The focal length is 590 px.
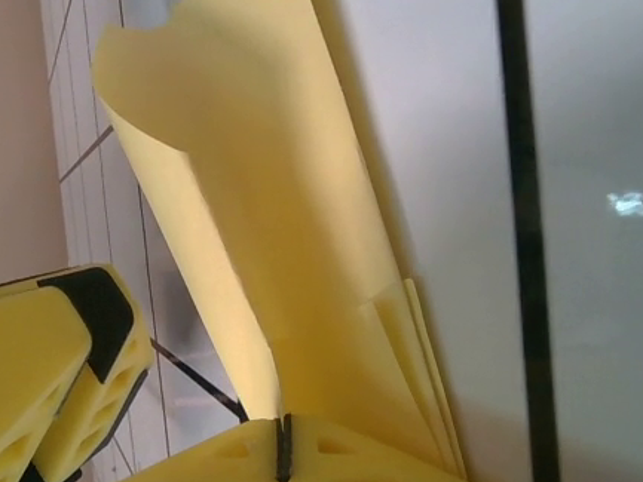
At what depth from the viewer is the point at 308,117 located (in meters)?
0.095

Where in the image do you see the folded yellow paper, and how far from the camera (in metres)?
[245,168], 0.107 metres

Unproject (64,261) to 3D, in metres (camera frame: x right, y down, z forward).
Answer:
(-0.283, 0.023, 0.625)

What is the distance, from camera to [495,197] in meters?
0.068

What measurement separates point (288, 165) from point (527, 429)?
5.5 centimetres

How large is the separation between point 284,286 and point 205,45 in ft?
0.174

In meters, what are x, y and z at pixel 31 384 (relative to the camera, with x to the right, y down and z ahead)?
(-0.053, 0.027, 0.104)

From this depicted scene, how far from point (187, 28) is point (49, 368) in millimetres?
76

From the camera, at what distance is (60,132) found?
0.532 metres

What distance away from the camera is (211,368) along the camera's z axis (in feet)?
0.574

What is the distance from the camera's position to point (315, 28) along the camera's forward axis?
0.091m

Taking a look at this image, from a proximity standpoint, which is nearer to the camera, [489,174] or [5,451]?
[489,174]

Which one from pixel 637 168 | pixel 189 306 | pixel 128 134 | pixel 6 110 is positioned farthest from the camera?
pixel 6 110

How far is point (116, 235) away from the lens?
1.006ft

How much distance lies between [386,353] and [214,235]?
0.040 meters

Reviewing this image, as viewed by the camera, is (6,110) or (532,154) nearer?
(532,154)

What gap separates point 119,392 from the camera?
0.487 ft

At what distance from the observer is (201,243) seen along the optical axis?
113 mm
